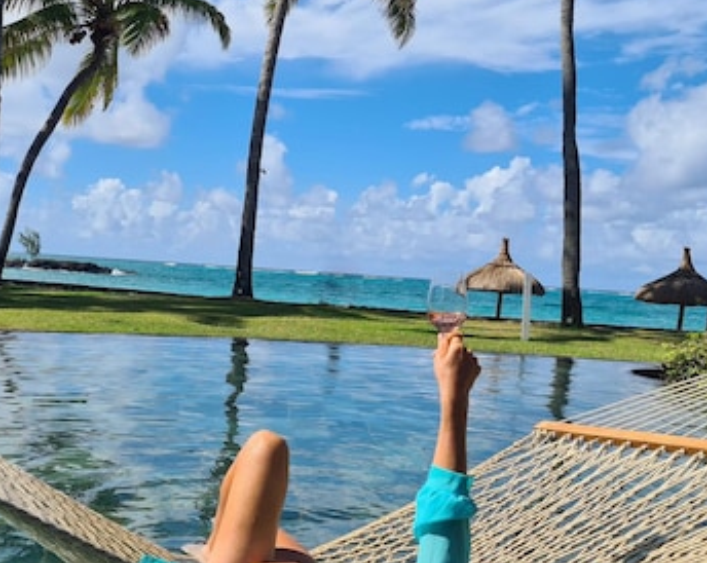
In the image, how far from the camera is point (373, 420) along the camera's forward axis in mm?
6368

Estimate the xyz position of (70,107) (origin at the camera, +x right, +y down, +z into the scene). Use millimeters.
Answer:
(-5335, -3273, 19270)

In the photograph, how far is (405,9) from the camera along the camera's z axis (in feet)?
53.3

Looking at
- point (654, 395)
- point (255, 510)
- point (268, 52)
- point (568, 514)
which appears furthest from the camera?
point (268, 52)

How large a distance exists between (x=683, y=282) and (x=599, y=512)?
1556cm

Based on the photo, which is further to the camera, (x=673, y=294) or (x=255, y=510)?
(x=673, y=294)

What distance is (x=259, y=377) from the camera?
773cm

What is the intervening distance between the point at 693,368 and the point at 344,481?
4.78m

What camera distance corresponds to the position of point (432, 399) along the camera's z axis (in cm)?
733

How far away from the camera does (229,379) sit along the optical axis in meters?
7.54

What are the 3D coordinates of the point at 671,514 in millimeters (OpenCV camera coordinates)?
(787, 582, 2599)

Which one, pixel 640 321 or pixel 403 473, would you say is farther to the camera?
pixel 640 321

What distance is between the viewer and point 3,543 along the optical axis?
3.40 m

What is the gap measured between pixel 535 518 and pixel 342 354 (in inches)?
263

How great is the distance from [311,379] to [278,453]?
5506 mm

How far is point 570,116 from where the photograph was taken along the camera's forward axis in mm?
14558

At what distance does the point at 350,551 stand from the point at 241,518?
2.29ft

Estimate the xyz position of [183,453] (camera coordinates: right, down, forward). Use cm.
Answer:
(-84, 85, 504)

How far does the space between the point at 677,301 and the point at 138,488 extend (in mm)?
14569

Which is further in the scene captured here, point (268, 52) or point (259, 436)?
point (268, 52)

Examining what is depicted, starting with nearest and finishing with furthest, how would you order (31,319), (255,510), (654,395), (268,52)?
(255,510), (654,395), (31,319), (268,52)

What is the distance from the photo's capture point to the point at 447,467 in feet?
6.36

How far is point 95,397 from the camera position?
6.33m
